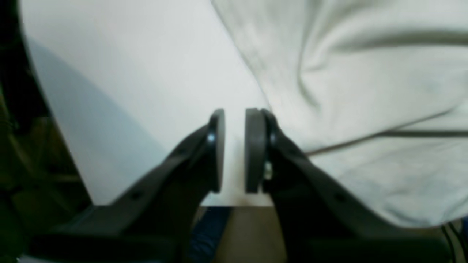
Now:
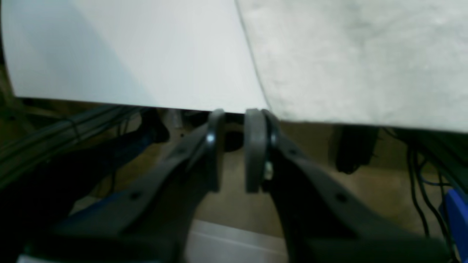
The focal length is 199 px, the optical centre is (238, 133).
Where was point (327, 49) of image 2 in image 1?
[358, 161]
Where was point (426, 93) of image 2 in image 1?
[439, 183]
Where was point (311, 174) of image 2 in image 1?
on the gripper
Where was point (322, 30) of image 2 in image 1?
[352, 151]
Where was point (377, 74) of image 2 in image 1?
[399, 174]
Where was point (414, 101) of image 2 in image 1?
[432, 189]
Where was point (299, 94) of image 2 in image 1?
hidden
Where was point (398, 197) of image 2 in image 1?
hidden
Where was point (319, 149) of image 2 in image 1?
hidden
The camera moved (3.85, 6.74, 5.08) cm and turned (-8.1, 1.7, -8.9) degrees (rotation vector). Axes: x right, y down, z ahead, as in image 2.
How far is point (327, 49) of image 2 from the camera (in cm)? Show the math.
Match in image 1: (358, 161)
Lens distortion: small
With the camera's turn undone = (358, 161) rotated by (8.1, -1.7, 8.9) degrees = (345, 150)
Parallax in y = 150 - 49 = 101 px
Pixels from centre = 150 - 133 = 17 px
Depth = (focal length * move down - pixels from centre * move ahead) / parallax = (199 * 6.74 - 17 * 5.08) / 101 = (1341.26 - 86.36) / 101 = 1254.9 / 101 = 12.4 cm
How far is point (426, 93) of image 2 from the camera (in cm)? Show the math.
Match in image 1: (439, 183)
Lens distortion: too large to triangulate
Depth by eye ~ 12.1 cm
